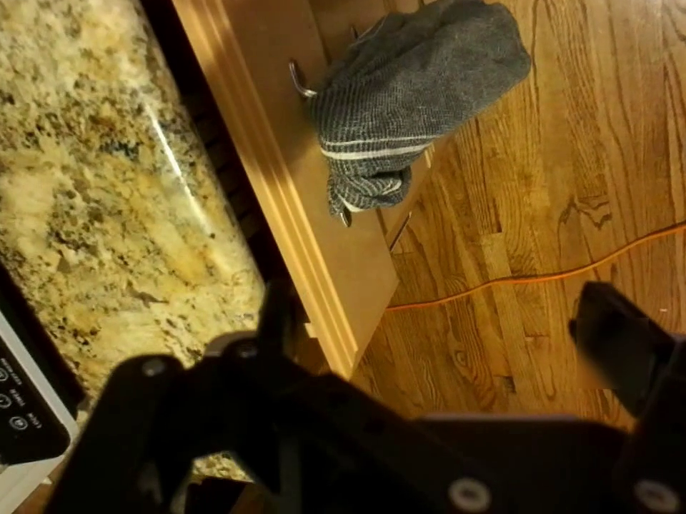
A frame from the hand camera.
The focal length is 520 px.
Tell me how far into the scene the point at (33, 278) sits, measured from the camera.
The point at (33, 278) sits about 15.4 in away.

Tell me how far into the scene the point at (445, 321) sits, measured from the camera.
The point at (445, 321) sits about 55.7 in away.

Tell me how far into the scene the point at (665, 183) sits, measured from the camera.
The point at (665, 183) sits about 41.4 in away.

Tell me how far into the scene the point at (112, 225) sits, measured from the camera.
The point at (112, 225) sits about 12.9 in away.

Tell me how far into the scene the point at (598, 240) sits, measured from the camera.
The point at (598, 240) sits about 45.5 in away.

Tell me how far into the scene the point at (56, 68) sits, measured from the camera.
The point at (56, 68) sits about 11.0 in away.

